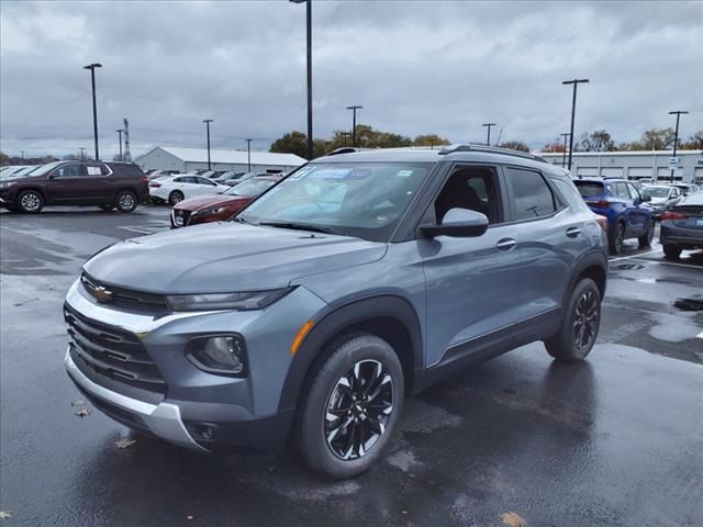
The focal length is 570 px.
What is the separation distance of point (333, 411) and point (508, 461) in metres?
1.20

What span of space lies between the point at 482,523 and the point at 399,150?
256 cm

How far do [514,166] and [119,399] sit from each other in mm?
3253

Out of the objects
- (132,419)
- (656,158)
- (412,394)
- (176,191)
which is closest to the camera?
(132,419)

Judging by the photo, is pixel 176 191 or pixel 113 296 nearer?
pixel 113 296

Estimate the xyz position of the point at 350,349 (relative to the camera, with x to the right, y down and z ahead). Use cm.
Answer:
(0, 44, 293)

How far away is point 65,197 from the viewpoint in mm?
20562

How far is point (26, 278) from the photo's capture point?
28.6ft

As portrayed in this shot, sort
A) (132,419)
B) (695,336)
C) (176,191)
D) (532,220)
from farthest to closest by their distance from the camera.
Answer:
(176,191) > (695,336) > (532,220) > (132,419)

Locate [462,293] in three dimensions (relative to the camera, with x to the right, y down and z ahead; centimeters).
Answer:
(70, 19, 361)

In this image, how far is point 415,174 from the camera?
12.3 feet

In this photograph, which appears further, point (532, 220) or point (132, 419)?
point (532, 220)

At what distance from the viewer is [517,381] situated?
4.75 m

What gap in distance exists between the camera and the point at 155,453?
11.2ft

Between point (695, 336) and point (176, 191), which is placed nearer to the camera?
point (695, 336)

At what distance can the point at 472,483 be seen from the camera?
3143 mm

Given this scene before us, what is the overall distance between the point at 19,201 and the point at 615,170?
73.2 meters

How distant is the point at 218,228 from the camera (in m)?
3.76

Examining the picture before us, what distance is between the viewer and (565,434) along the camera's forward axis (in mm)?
3779

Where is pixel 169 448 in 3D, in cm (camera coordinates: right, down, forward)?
(-111, 113, 348)

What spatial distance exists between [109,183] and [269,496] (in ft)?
67.8

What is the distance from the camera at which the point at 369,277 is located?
3.02m

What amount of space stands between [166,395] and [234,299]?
54 centimetres
